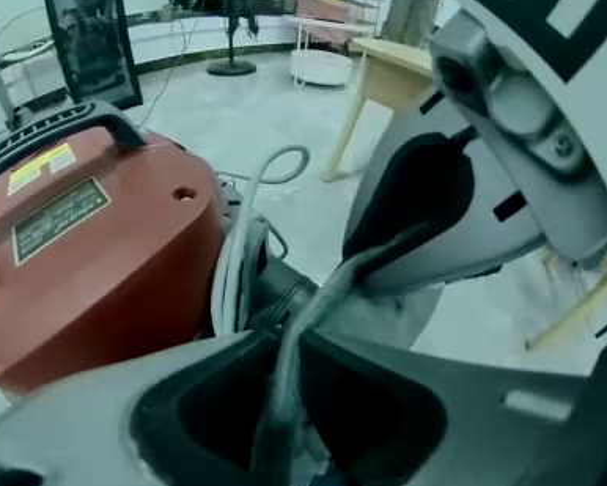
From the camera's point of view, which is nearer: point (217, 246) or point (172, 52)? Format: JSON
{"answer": "point (217, 246)"}
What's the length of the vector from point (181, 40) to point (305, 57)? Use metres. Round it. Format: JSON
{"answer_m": 1.2}
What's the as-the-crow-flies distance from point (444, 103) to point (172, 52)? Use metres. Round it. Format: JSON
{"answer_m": 2.4}
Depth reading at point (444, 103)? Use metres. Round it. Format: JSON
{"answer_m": 0.1}
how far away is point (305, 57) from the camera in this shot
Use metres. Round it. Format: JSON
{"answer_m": 1.4}
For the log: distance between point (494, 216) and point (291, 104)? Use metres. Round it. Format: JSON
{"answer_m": 1.4}
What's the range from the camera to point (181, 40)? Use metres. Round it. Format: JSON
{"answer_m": 1.5}
